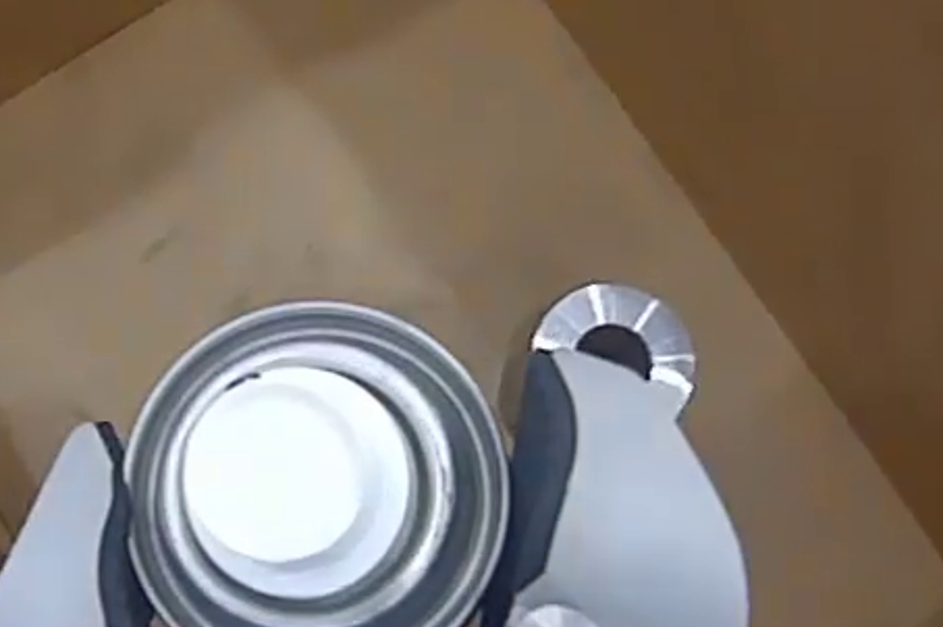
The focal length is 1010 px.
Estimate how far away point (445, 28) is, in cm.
29.4
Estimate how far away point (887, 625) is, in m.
0.274
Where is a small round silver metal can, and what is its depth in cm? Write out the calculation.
Pixel: (316, 459)
Endpoints: (131, 496), (505, 496)
Span in the image = 505 − 131 = 374 px
Real span ≈ 3.7 cm
Depth = focal length × real span / span in the image = 1010 × 3.7 / 374 = 10.0 cm
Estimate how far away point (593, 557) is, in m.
0.092
